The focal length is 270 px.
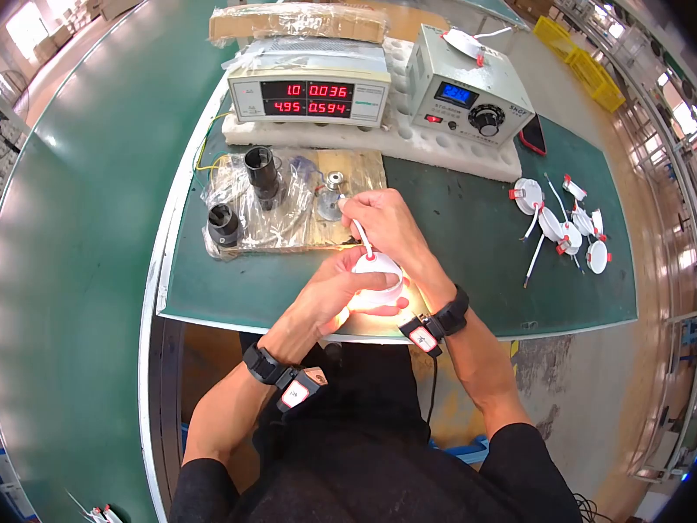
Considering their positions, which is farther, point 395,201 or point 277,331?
point 395,201

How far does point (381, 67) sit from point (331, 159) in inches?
6.65

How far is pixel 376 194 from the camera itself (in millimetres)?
334

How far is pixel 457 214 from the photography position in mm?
420

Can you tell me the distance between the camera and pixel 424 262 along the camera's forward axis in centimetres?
30.0

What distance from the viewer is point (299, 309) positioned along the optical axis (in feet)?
0.93

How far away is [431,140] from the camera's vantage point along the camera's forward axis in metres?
0.41

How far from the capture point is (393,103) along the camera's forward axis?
16.64 inches

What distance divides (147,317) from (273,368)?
0.846ft

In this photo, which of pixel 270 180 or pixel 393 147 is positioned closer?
pixel 270 180

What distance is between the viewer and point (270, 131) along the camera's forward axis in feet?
1.27

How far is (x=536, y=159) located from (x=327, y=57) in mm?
509

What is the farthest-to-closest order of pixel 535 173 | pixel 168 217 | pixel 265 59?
1. pixel 535 173
2. pixel 168 217
3. pixel 265 59

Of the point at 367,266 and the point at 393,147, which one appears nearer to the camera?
the point at 367,266

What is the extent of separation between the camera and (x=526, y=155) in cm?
48.1

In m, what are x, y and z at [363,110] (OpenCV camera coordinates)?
(0.023, -0.208, 0.329)

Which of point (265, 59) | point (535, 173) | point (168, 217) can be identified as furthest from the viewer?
point (535, 173)

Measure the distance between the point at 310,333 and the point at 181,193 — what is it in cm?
33.1

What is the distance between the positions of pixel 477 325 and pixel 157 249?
50.6 cm

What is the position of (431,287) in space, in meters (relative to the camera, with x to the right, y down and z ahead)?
(0.098, 0.031, 0.305)

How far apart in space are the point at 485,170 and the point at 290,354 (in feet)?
1.43

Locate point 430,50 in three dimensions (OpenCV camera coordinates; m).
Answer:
(0.129, -0.320, 0.300)

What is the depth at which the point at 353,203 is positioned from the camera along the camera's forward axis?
0.34 meters
